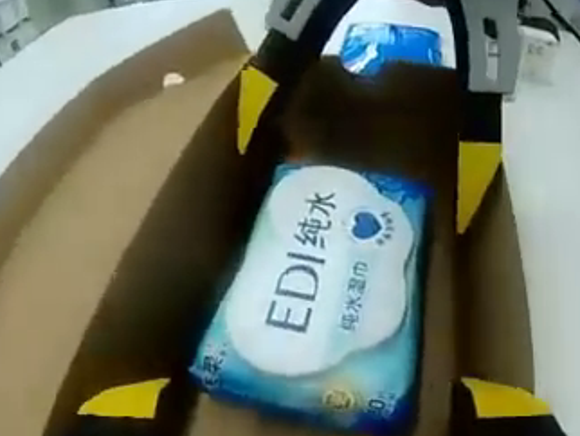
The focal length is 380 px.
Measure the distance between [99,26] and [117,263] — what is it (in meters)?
0.751

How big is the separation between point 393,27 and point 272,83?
8.41 inches

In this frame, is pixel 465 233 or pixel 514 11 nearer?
pixel 514 11

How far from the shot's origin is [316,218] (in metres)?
0.182

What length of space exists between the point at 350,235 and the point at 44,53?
77.7 centimetres

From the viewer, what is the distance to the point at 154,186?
16.5 centimetres

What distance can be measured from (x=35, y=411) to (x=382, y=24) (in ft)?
1.285

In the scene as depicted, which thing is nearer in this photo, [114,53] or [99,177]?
[99,177]

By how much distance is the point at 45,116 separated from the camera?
41.8 centimetres

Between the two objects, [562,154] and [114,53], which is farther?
[114,53]

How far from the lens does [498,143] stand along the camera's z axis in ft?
0.475

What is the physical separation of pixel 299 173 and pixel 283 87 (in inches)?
1.89

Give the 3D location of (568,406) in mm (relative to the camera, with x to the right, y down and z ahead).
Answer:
(160, 110, 157)

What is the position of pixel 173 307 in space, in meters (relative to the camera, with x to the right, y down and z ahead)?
(-0.056, 0.043, 0.174)

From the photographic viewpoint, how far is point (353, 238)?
0.568 feet

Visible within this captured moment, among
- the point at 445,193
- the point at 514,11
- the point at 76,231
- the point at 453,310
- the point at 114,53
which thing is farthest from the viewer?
the point at 114,53

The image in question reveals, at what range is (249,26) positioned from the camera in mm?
521

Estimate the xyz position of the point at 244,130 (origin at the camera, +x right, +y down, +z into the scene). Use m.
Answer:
(-0.024, -0.046, 0.197)

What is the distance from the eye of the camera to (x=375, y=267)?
0.534 ft

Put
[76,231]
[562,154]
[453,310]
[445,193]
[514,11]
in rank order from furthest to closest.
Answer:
[562,154] → [445,193] → [453,310] → [76,231] → [514,11]

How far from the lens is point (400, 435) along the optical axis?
0.162m

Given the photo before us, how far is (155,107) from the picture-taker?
254 millimetres

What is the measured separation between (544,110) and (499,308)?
1.055 ft
